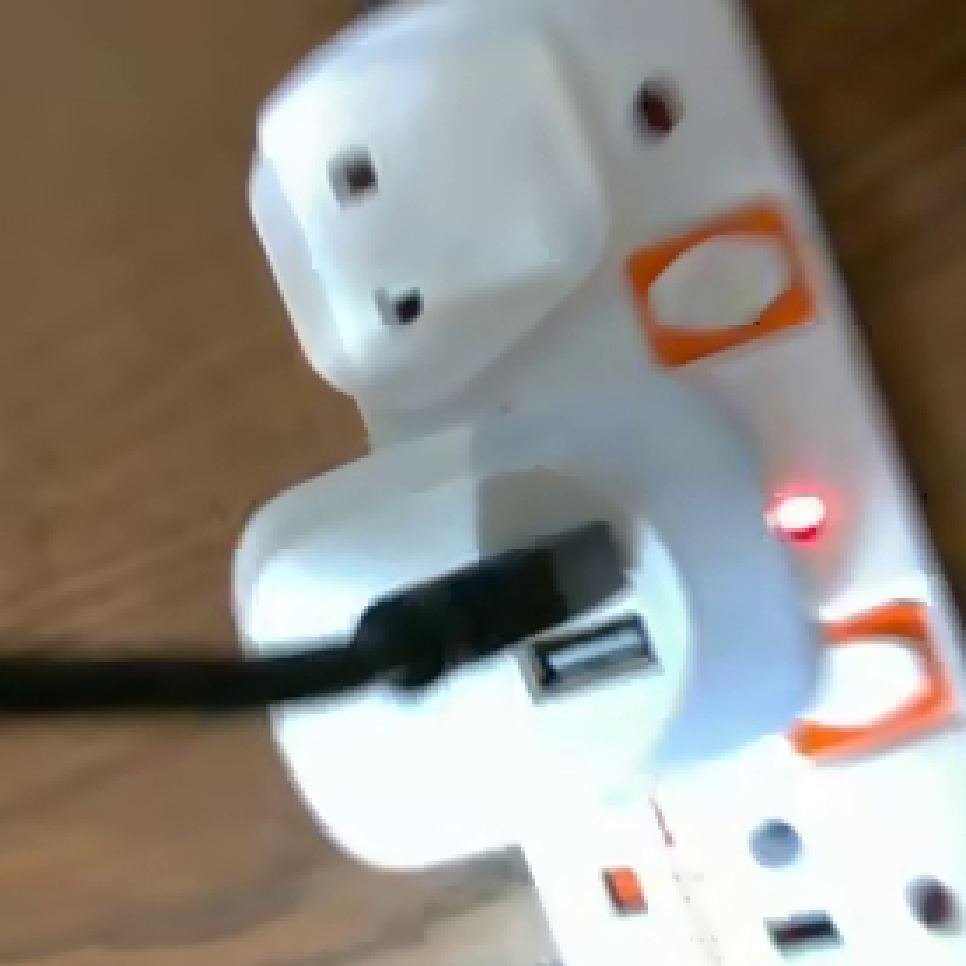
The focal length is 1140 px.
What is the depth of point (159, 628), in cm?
21.4
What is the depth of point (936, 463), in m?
0.159
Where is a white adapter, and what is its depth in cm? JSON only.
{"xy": [428, 131], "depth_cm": 15.0}
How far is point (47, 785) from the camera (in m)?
0.231
